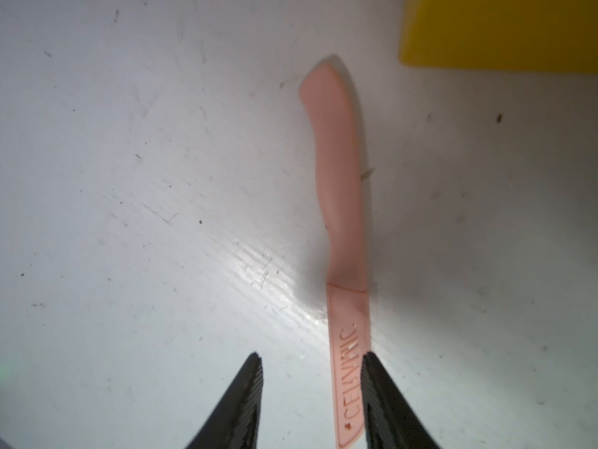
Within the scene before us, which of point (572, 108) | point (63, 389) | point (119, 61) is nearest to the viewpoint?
point (572, 108)

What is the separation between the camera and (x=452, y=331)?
111 millimetres

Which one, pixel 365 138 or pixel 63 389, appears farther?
pixel 63 389

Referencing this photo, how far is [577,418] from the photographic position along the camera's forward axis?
10.7 centimetres

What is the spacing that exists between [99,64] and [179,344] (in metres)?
0.135

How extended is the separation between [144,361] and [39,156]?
117 mm

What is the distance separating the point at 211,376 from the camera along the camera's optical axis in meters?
0.142

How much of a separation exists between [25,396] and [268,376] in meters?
0.176

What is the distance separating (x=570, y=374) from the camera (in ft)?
0.342

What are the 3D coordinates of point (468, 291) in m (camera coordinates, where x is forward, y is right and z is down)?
(0.106, 0.073, 0.027)

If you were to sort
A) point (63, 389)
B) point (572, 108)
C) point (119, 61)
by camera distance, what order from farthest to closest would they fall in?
1. point (63, 389)
2. point (119, 61)
3. point (572, 108)

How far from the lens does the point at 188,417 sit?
0.150m

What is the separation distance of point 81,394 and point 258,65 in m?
0.211

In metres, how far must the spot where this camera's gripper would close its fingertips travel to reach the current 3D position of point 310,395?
0.049

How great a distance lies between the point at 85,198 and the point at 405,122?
0.160 meters

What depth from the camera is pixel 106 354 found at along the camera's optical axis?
15.5cm

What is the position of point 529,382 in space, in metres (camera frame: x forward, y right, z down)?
(0.108, 0.102, 0.065)

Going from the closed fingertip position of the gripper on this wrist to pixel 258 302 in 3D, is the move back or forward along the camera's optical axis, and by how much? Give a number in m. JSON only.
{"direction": "forward", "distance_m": 0.031}

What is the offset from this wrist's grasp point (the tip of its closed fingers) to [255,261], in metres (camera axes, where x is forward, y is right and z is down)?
(0.027, -0.025, -0.033)

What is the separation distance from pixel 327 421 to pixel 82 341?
150 millimetres

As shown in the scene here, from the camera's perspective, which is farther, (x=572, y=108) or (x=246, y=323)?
(x=246, y=323)

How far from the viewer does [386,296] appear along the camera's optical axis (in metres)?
0.114

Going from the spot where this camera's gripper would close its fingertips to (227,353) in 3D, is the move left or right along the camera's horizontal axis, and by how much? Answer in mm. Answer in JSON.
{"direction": "left", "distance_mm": 42}

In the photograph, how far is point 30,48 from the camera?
125mm

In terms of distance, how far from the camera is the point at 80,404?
16.7 centimetres

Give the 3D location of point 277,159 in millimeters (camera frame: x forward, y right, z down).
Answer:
(110, -9, -27)
